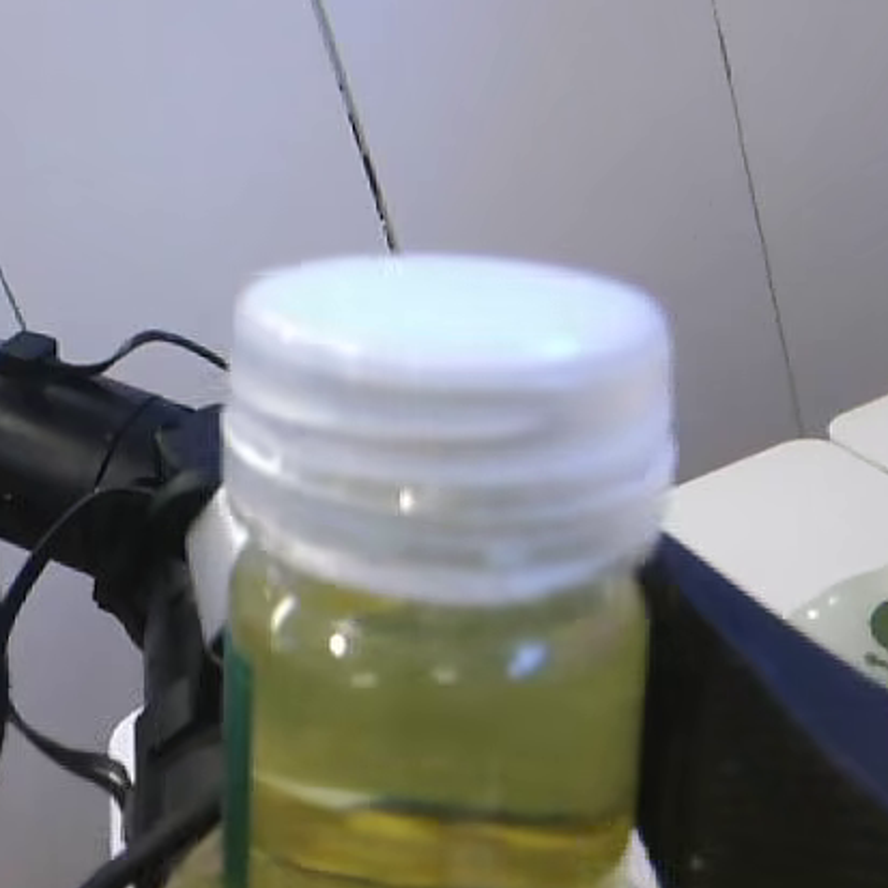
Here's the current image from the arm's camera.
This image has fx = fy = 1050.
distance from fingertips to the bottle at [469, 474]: 1.4 in.
